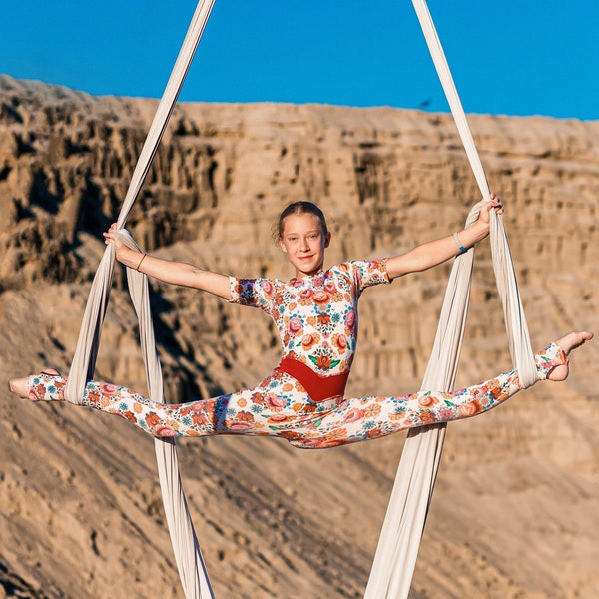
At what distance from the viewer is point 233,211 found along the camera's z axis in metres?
29.8

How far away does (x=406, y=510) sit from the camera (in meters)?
7.51

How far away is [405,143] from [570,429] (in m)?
7.43

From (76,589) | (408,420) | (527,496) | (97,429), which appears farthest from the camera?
(527,496)

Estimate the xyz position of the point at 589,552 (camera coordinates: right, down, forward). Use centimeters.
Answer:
(608, 531, 2852)

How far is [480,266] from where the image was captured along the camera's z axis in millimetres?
30859

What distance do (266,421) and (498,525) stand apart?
2223 cm

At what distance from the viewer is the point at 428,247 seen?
7.46 m

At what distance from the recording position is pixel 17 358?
2419 cm

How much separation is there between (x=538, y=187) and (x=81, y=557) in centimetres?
1609

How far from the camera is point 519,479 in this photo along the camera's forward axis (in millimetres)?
29641

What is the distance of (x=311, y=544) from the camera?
24734mm

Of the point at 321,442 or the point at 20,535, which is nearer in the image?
the point at 321,442

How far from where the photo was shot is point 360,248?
3005cm

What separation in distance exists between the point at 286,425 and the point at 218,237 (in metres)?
22.7

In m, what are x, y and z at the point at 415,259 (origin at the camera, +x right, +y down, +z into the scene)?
(0.64, -0.22, 7.46)

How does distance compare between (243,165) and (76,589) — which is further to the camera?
(243,165)

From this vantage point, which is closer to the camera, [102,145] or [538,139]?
[102,145]

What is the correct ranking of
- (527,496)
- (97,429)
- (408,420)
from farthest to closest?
(527,496) > (97,429) > (408,420)

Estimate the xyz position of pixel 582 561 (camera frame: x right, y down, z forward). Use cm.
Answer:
(588, 545, 2827)

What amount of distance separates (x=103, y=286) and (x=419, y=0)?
239 centimetres

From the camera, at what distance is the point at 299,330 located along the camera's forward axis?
24.5ft

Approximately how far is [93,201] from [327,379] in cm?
2116
